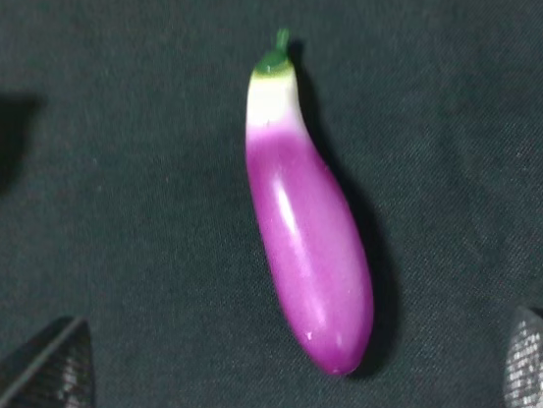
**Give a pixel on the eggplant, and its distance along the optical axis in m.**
[306, 229], 0.30 metres

